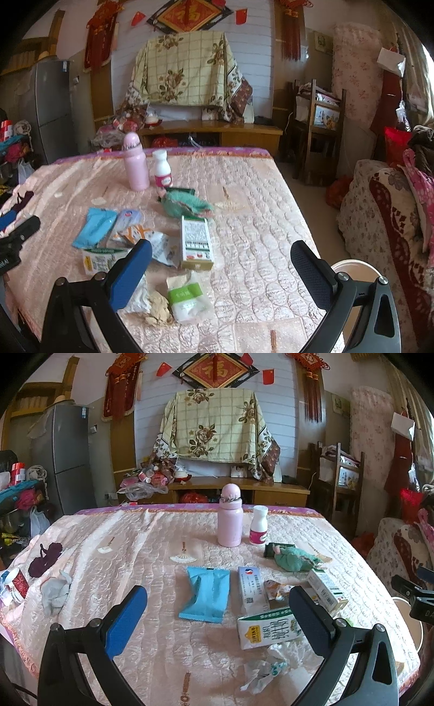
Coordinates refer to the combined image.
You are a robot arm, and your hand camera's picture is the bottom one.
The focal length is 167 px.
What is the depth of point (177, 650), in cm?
21.1
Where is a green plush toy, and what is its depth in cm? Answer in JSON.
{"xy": [295, 559], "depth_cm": 34.1}
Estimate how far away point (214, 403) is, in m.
1.15
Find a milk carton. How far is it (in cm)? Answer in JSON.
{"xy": [267, 630], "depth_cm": 19.4}
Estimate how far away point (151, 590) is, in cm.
31.9
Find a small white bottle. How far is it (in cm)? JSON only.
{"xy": [259, 530], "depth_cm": 44.0}
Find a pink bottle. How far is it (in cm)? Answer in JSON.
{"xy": [231, 516], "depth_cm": 41.4}
